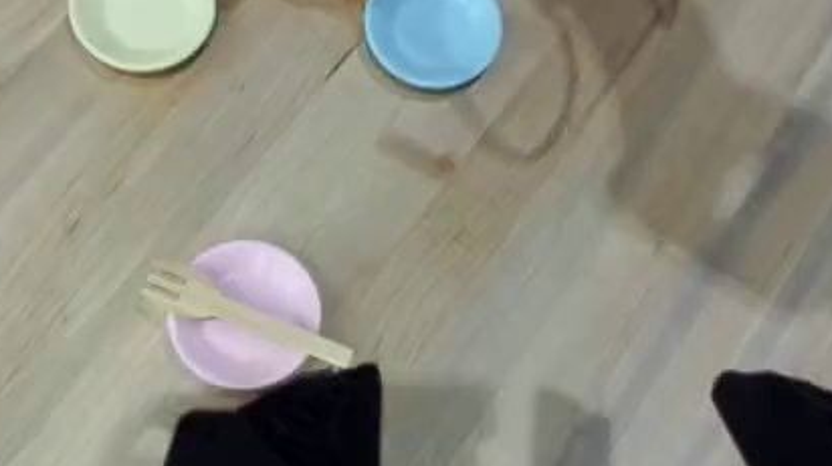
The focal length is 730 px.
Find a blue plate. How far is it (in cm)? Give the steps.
Pixel: (433, 17)
Edge pixels: (366, 28), (501, 28)
Size in pixels = 501 - 366 = 135 px
True size ~ 7.9 cm
Distance from the camera = focal length * true size / size in pixels = 730 * 7.9 / 135 = 42.7 cm
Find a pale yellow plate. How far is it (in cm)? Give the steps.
Pixel: (140, 7)
Edge pixels: (69, 19), (215, 19)
Size in pixels = 215 - 69 = 146 px
True size ~ 7.9 cm
Distance from the camera = focal length * true size / size in pixels = 730 * 7.9 / 146 = 39.5 cm
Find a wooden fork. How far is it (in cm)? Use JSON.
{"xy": [180, 291], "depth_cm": 38.2}
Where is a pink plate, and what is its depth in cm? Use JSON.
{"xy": [253, 269], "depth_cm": 39.2}
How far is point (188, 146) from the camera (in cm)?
40.7
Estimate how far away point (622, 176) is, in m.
0.426
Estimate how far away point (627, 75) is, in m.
0.437
